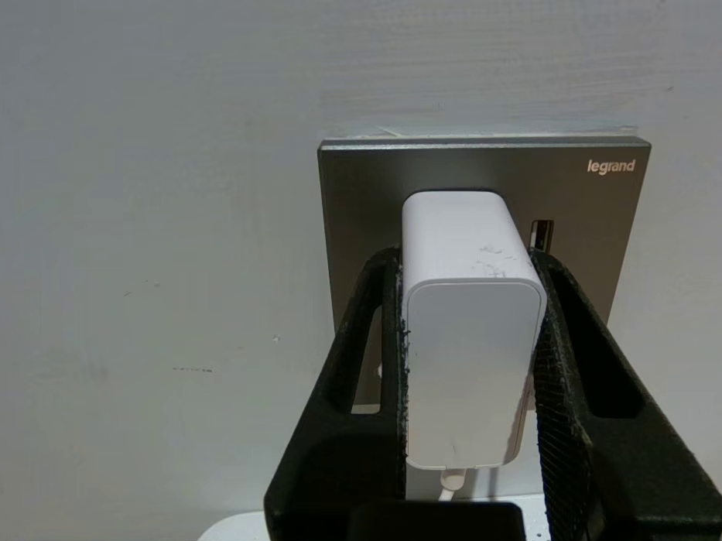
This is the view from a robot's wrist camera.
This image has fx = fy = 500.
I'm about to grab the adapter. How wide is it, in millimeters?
29mm.

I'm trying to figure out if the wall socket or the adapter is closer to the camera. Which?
The adapter.

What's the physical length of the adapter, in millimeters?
73mm.

